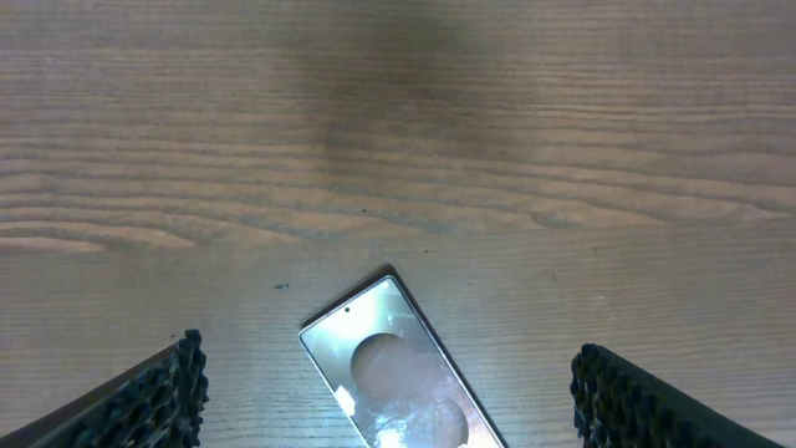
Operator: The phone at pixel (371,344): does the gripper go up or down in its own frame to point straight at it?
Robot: Down
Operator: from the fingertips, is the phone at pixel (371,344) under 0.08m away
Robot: Nope
